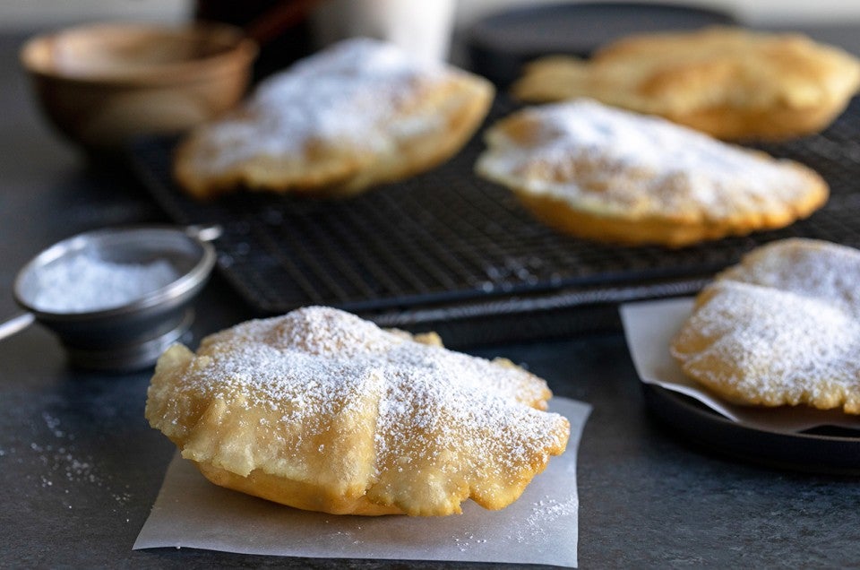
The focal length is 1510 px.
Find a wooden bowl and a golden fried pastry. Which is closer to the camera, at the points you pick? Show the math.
Wooden bowl: at (137, 79), depth: about 79.4 cm
Golden fried pastry: at (354, 415), depth: about 51.4 cm
Depths: 51.4 < 79.4
Answer: golden fried pastry
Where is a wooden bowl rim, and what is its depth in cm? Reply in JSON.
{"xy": [147, 73], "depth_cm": 84.8}
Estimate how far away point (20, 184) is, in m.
0.816
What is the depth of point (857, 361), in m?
0.540
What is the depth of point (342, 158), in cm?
72.4
